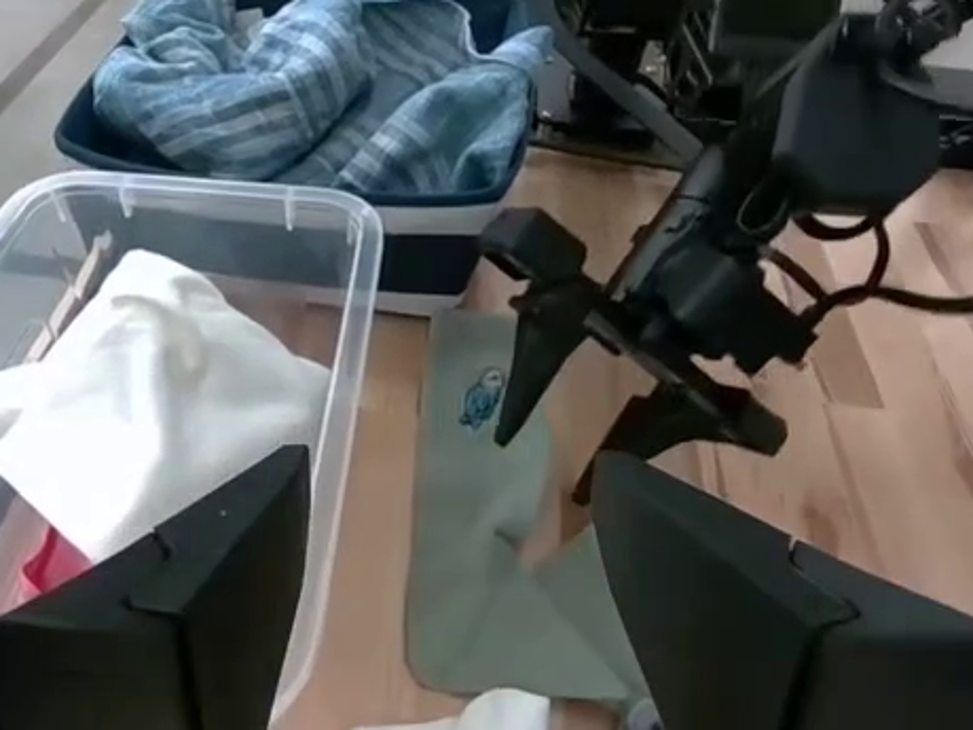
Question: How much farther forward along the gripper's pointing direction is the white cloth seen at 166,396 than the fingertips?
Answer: 14.6 cm.

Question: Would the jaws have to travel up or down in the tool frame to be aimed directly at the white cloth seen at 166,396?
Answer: Down.

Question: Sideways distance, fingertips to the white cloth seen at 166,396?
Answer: Left by 10.2 cm.

